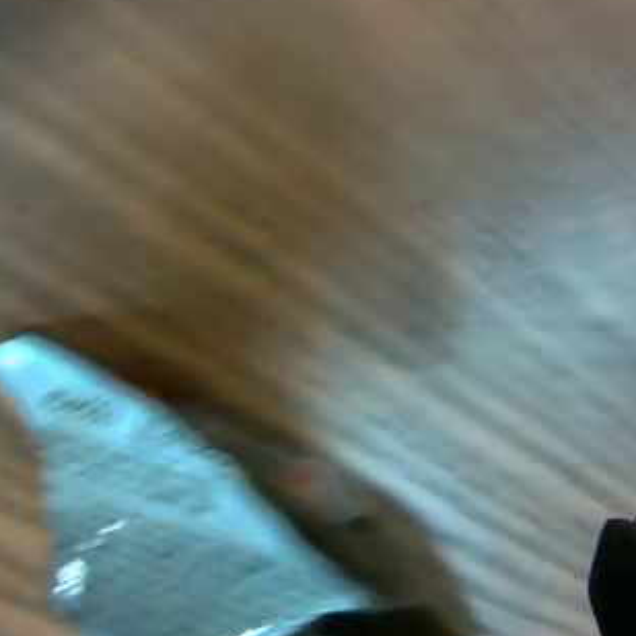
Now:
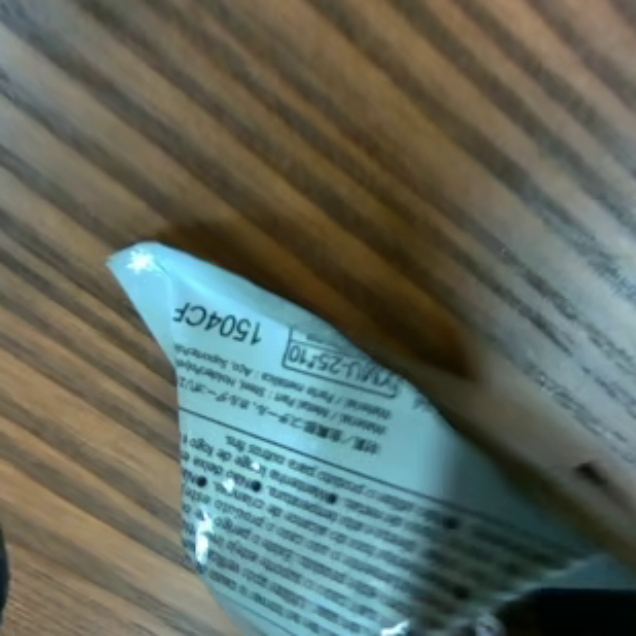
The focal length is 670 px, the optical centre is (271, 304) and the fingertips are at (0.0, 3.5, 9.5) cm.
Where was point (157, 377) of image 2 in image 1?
[21, 458]
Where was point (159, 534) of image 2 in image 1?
[26, 595]
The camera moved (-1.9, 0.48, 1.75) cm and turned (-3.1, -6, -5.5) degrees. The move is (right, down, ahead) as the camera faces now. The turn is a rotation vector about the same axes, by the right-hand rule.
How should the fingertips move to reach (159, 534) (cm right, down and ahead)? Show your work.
In image 1: (26, 595)
Lens distortion: small
Without the rotation = (26, 595) rotated by (3.1, 6, 5.5) degrees = (84, 524)
Disparity in x = 84 - 159 = -75 px
Pixels from centre = 84 - 271 = -187 px
Depth = (focal length * move right - pixels from centre * move ahead) / disparity = (670 * (-1.9) - (-187) * 1.75) / (-75) = (-1273 - (-327.25)) / (-75) = -945.75 / (-75) = 12.6 cm
Right of the camera = (x - centre x) * depth / focal length = (159 - 271) * 12.6 / 670 = -2.1 cm
Down from the camera = (y - centre y) * depth / focal length = (534 - 304) * 12.6 / 670 = 4.3 cm
From the fingertips = (right, down, depth) - fingertips = (-2.1, 4.3, 12.6) - (0.0, 3.5, 9.5) = (-2.1, 0.8, 3.1) cm
Between the fingers? no
